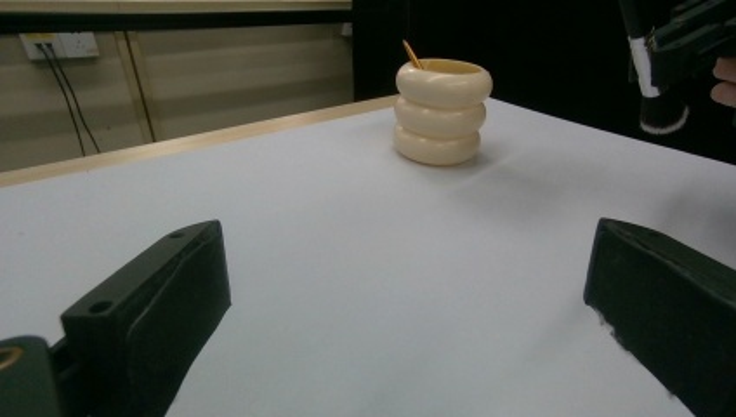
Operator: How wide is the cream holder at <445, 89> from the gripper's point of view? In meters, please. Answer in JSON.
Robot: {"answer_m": 0.098}
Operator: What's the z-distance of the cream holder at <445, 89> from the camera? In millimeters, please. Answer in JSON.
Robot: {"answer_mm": 373}
